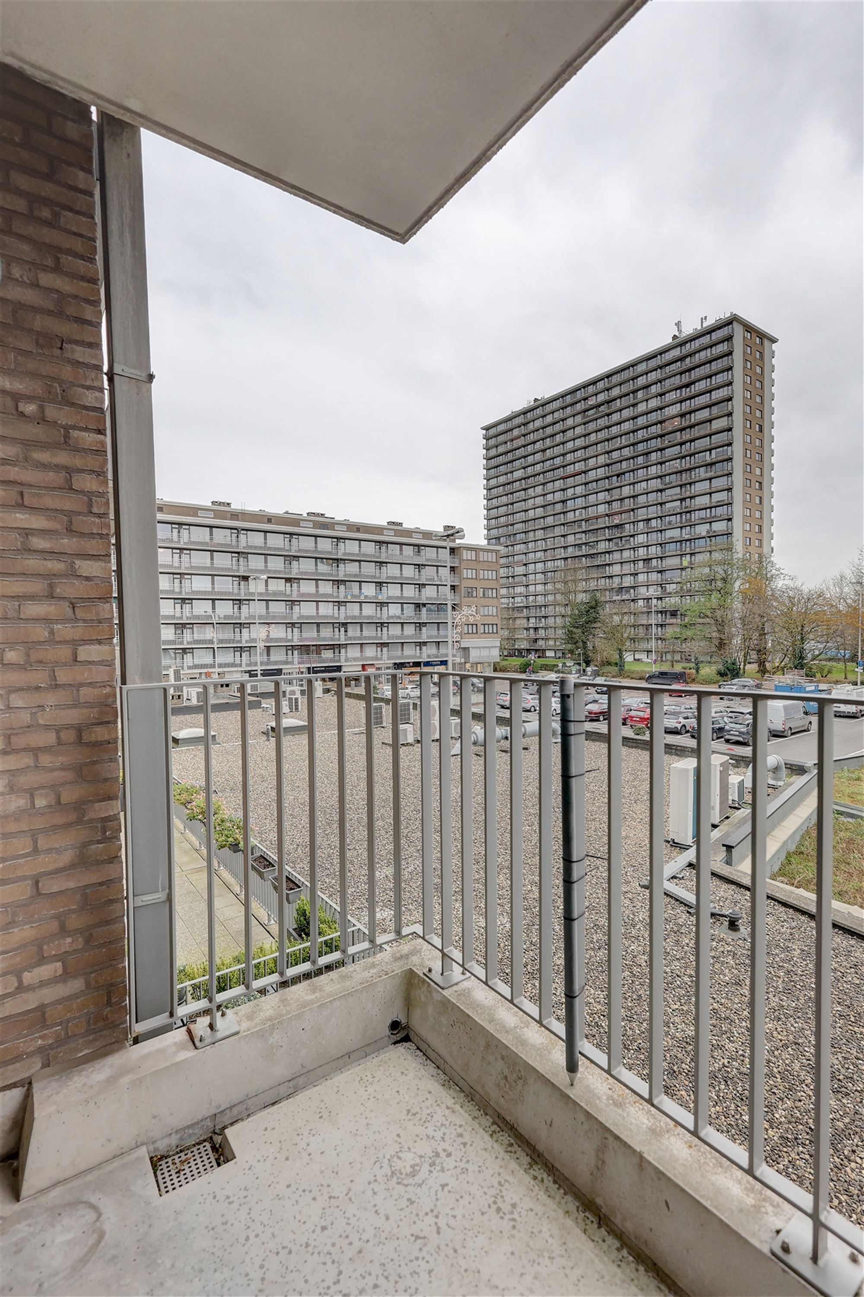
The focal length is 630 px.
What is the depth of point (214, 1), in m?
1.256
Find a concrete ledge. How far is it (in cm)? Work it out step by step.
Location: (210, 1077)
Opposite edges: (23, 1151), (405, 991)
Size in the image = √((405 - 23)² + (1151 - 991)²) = 414 px
True size ≈ 93.2 cm
Depth = focal length × true size / size in the image = 630 × 93.2 / 414 = 141.8 cm
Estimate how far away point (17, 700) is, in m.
1.379
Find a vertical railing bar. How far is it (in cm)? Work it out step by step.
Location: (824, 971)
Opposite edges: (816, 1263), (824, 703)
Size in the image = √((824 - 816)² + (1263 - 703)²) = 560 px
True size ≈ 90.8 cm
Depth = focal length × true size / size in the image = 630 × 90.8 / 560 = 102.2 cm
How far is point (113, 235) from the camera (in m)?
1.488
